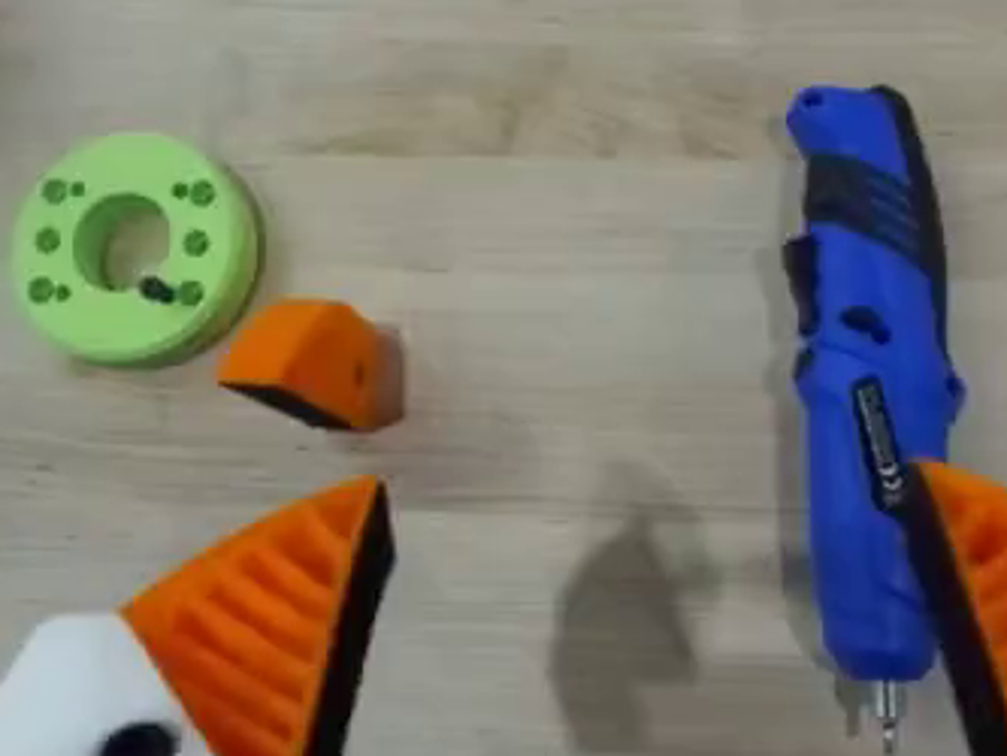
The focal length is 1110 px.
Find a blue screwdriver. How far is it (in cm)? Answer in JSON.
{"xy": [881, 391], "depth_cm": 35.6}
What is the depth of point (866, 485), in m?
0.352
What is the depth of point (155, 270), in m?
0.425
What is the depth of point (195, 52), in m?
0.440
